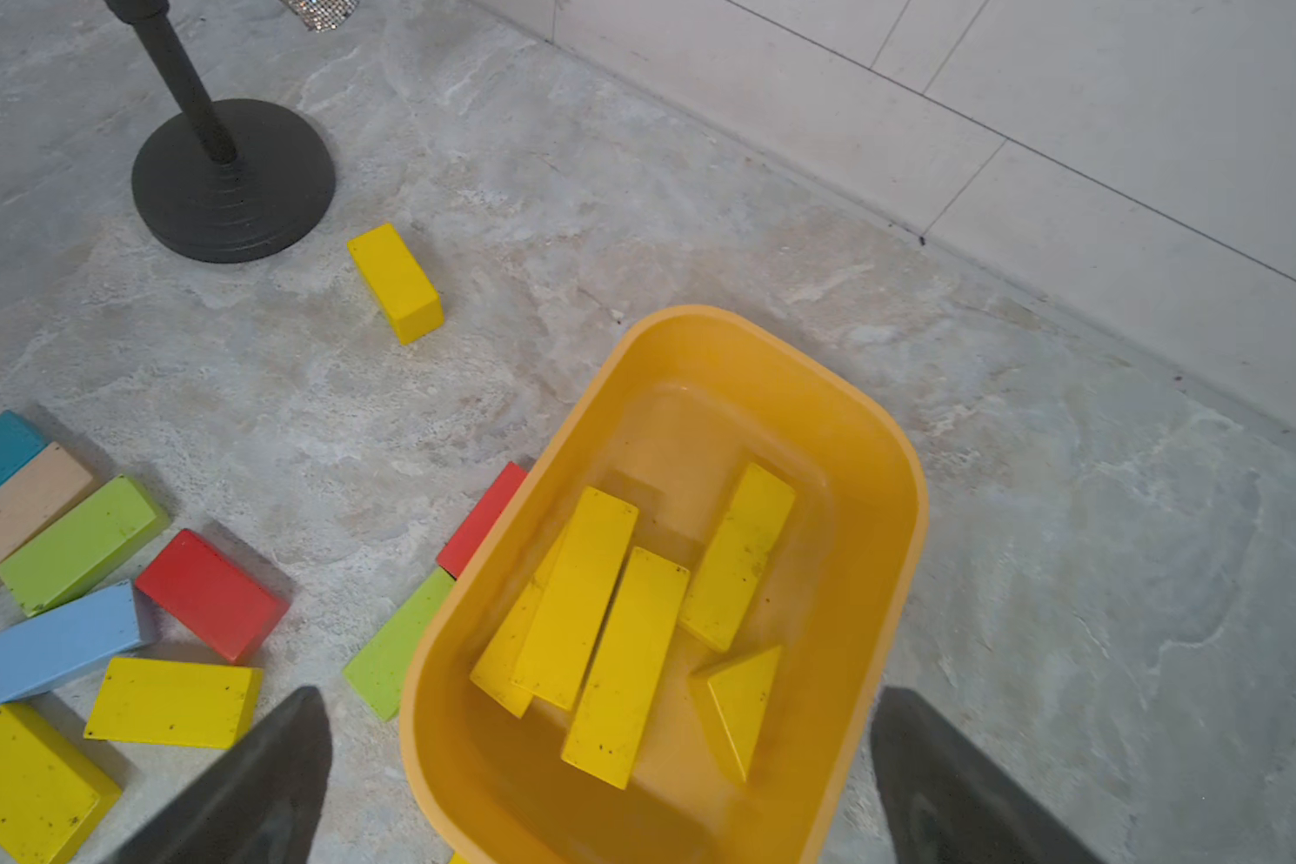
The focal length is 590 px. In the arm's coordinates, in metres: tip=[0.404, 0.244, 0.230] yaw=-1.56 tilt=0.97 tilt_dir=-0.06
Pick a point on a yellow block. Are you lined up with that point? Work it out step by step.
Yellow block: pixel (609, 723)
Where the gripper would land if lowered straight down: (553, 717)
Gap right in the image ≈ 0.023 m
Gap up in the image ≈ -0.002 m
Image right, in the arm's axes = (cos(yaw), sin(yaw)) = (cos(-1.56), sin(-1.56)) = (0.011, -1.000)
Image up, in the arm's axes = (-sin(yaw), cos(yaw)) = (1.000, 0.011)
Move = gap right × image right + gap up × image up = 0.023 × (0.011, -1.000) + (-0.002) × (1.000, 0.011) = (-0.002, -0.023) m
New position = tip + move = (0.404, 0.244) + (-0.002, -0.023) = (0.402, 0.221) m
Length of the move = √((-0.002)² + (-0.023)²) = 0.023 m
Lined up (within 0.02 m)? 0.023 ≥ 0.02, so no
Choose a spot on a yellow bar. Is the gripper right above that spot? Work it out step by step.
Yellow bar: pixel (737, 552)
Where the gripper would land if lowered straight down: (553, 717)
Gap right in the image ≈ 0.091 m
Gap up in the image ≈ 0.071 m
Image right, in the arm's axes = (cos(yaw), sin(yaw)) = (cos(-1.56), sin(-1.56)) = (0.011, -1.000)
Image up, in the arm's axes = (-sin(yaw), cos(yaw)) = (1.000, 0.011)
Move = gap right × image right + gap up × image up = 0.091 × (0.011, -1.000) + 0.071 × (1.000, 0.011) = (0.072, -0.090) m
New position = tip + move = (0.404, 0.244) + (0.072, -0.090) = (0.476, 0.154) m
Length of the move = √(0.072² + (-0.090)²) = 0.115 m
Lined up (within 0.02 m)? 0.115 ≥ 0.02, so no
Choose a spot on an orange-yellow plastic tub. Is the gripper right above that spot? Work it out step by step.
Orange-yellow plastic tub: pixel (707, 397)
Where the gripper would land if lowered straight down: (553, 717)
Gap right in the image ≈ 0.083 m
Gap up in the image ≈ 0.157 m
Image right, in the arm's axes = (cos(yaw), sin(yaw)) = (cos(-1.56), sin(-1.56)) = (0.011, -1.000)
Image up, in the arm's axes = (-sin(yaw), cos(yaw)) = (1.000, 0.011)
Move = gap right × image right + gap up × image up = 0.083 × (0.011, -1.000) + 0.157 × (1.000, 0.011) = (0.158, -0.081) m
New position = tip + move = (0.404, 0.244) + (0.158, -0.081) = (0.562, 0.163) m
Length of the move = √(0.158² + (-0.081)²) = 0.178 m
Lined up (within 0.02 m)? 0.178 ≥ 0.02, so no
